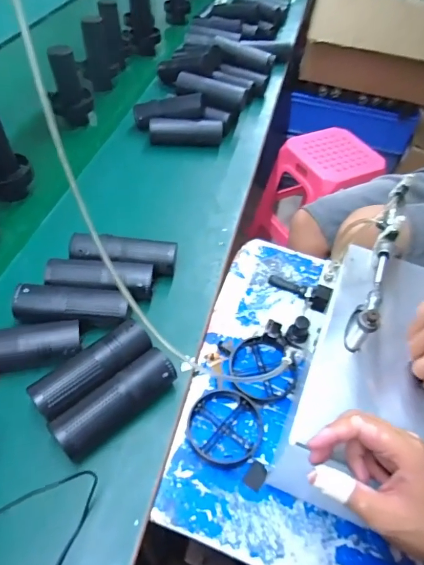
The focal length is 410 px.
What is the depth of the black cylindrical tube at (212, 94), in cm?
96.3
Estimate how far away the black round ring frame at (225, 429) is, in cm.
54.7
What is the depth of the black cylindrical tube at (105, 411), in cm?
53.2
